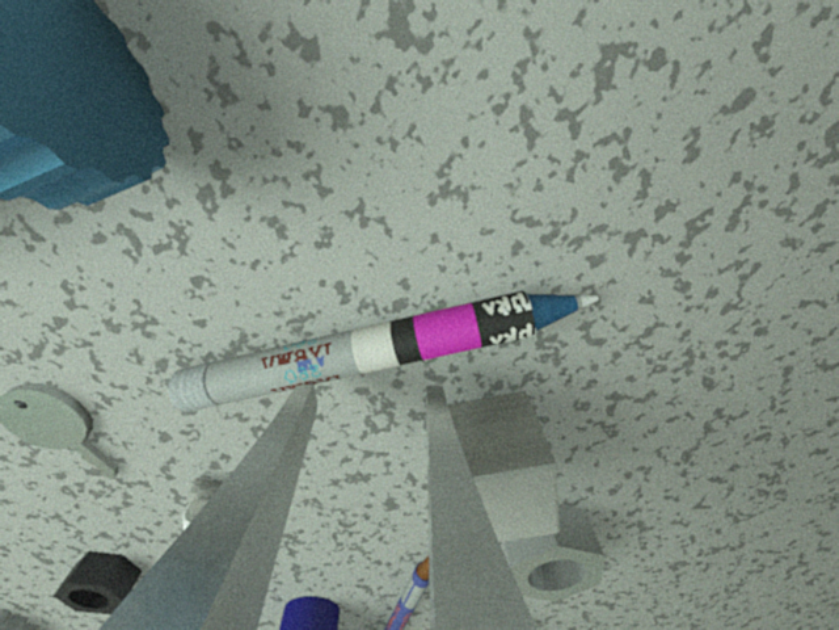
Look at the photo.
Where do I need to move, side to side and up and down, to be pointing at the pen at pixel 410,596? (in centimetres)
right by 1.1, then down by 13.5
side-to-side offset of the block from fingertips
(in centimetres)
right by 4.1
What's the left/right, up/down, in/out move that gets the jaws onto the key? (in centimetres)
left by 11.3, then down by 1.9, then forward by 0.8
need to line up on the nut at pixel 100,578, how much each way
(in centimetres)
left by 12.6, then down by 10.5
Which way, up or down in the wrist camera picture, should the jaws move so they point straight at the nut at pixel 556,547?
down
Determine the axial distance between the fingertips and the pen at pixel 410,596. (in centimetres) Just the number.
0.6
